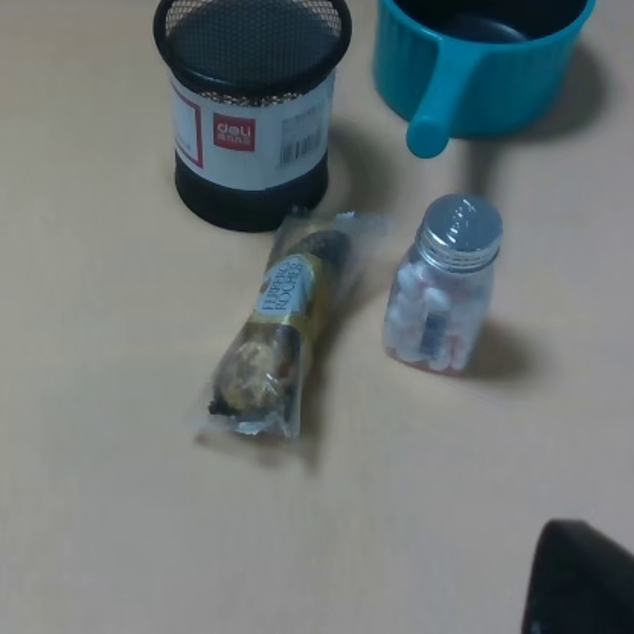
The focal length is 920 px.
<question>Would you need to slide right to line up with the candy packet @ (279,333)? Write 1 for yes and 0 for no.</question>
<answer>1</answer>
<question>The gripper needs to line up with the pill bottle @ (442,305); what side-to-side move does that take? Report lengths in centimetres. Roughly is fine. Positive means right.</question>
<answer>+9</answer>
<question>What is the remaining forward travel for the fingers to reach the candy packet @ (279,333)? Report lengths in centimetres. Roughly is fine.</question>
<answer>27</answer>
